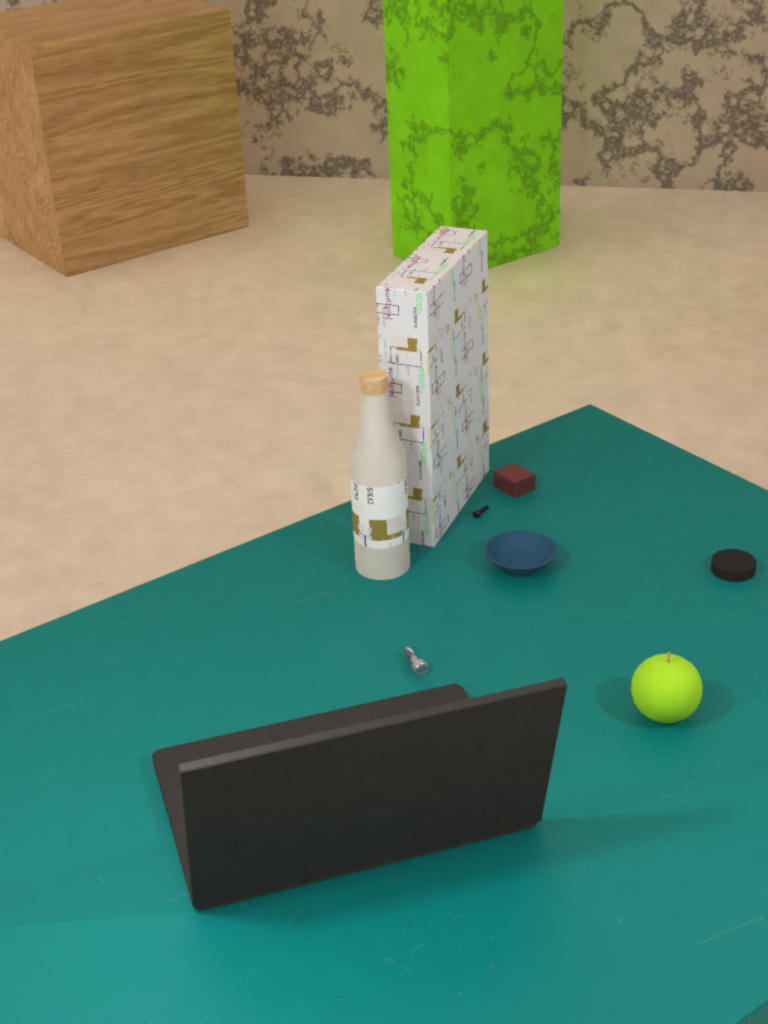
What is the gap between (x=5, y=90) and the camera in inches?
165.75

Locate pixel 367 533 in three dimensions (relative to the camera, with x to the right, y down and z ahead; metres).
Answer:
(-0.018, 0.023, 1.619)

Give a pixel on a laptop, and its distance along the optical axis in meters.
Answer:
(357,787), 1.176 meters

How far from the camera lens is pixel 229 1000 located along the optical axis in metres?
1.151

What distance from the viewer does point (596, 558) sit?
1.664 meters

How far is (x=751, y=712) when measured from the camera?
1423 millimetres

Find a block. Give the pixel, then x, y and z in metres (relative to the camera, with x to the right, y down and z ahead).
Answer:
[514,480], at (0.152, -0.037, 1.775)

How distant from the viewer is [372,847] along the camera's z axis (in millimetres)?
1243

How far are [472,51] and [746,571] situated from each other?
261.3 centimetres

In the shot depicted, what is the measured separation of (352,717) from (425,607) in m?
0.210

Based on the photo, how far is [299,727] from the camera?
55.59 inches

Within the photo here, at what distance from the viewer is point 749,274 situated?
4.121 m

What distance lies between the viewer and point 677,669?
1.388 m

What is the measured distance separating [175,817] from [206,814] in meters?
0.182

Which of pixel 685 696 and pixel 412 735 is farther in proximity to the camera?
pixel 685 696

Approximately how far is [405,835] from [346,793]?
0.313 ft

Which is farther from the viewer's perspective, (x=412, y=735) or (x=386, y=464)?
(x=386, y=464)

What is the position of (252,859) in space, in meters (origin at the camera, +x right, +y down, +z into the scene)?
(-0.104, 0.275, 1.202)

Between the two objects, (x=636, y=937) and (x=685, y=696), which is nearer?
(x=636, y=937)
